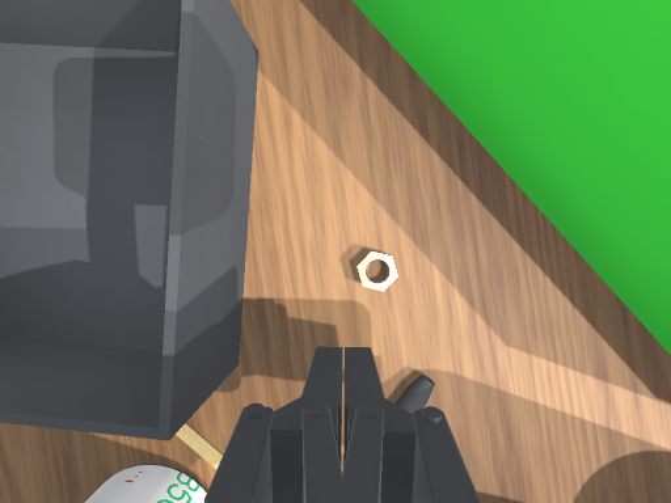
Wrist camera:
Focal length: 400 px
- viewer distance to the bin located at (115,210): 14.8 centimetres
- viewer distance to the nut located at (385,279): 14.1 centimetres
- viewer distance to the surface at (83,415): 9.9 centimetres
